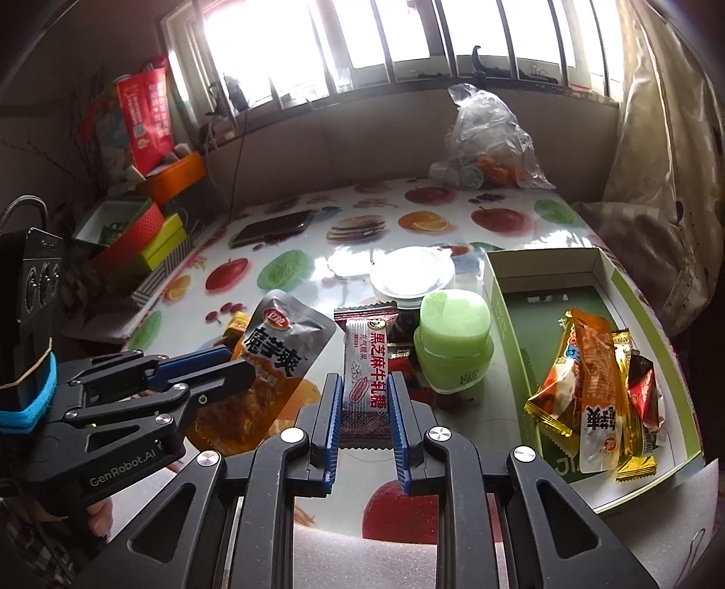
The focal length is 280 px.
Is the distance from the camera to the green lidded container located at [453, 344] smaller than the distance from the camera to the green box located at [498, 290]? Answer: Yes.
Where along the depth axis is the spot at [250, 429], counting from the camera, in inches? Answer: 5.9
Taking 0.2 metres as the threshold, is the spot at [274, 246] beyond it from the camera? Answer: Yes.
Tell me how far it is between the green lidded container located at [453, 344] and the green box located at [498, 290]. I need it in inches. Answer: 3.4
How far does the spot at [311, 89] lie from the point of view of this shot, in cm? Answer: 49.9
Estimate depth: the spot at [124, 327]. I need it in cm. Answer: 40.9
